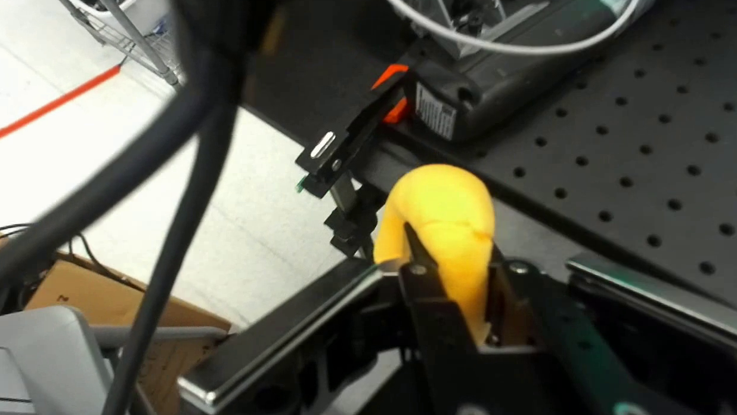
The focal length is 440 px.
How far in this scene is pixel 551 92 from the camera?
277 mm

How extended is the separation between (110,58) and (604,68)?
1690 millimetres

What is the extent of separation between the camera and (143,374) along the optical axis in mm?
800

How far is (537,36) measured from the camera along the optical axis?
253mm

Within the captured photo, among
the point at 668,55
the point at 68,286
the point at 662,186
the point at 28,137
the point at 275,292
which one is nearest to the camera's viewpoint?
the point at 662,186

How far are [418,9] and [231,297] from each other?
0.94 m

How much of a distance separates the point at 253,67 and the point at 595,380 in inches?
12.89

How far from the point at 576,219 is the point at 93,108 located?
63.21 inches

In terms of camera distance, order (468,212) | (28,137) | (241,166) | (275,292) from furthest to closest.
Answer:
(28,137) → (241,166) → (275,292) → (468,212)

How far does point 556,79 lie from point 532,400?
233 millimetres

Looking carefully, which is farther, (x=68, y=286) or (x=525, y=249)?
(x=68, y=286)

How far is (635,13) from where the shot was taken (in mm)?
270

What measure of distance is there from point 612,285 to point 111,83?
5.598 feet

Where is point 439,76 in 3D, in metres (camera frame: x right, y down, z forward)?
(0.039, -0.073, 0.243)

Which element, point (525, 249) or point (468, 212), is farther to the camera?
point (525, 249)

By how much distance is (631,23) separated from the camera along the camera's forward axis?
28.8 centimetres

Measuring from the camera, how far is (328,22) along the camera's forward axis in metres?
0.35

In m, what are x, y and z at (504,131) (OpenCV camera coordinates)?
(0.084, -0.047, 0.271)

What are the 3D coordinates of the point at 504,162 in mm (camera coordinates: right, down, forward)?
(82, -27, 263)

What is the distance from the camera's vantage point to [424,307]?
103mm

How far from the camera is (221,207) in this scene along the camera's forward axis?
1195 millimetres

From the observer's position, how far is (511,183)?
0.847 ft

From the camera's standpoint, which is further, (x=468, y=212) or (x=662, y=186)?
(x=662, y=186)
